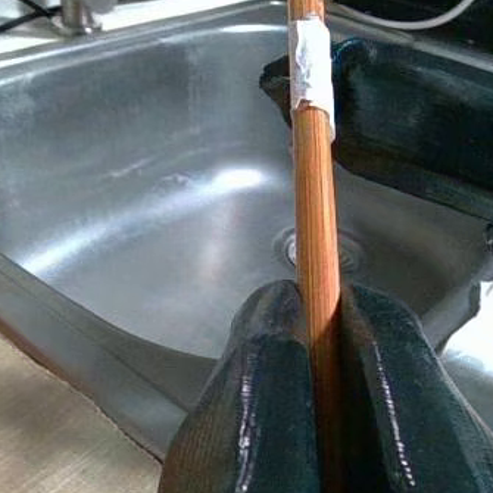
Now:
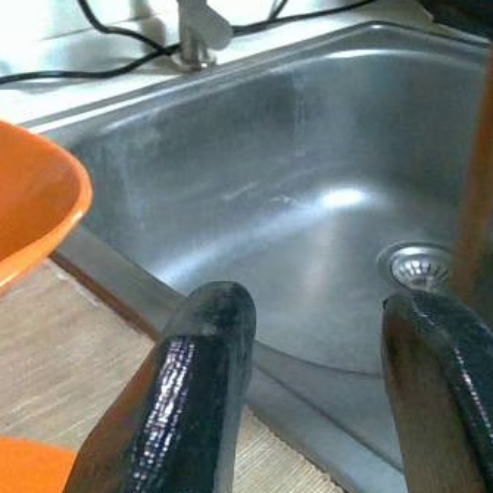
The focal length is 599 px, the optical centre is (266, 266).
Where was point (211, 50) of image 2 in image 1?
[95, 14]
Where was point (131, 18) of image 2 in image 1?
out of view
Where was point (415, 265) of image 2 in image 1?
hidden
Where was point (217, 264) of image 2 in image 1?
[104, 245]
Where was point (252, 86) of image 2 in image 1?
[141, 55]
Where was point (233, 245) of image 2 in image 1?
[121, 225]
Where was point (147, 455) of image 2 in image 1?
on the gripper
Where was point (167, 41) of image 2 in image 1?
[47, 2]
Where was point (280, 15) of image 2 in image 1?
out of view
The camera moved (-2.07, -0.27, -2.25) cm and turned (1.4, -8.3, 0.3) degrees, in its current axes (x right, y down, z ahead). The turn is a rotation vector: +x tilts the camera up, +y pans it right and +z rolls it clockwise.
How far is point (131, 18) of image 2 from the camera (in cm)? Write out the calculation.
In image 1: out of view, so can't triangulate
Depth by eye ≈ 56.1 cm
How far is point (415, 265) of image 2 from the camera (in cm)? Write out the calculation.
In image 1: hidden, so can't triangulate
Depth by eye ≈ 63.6 cm
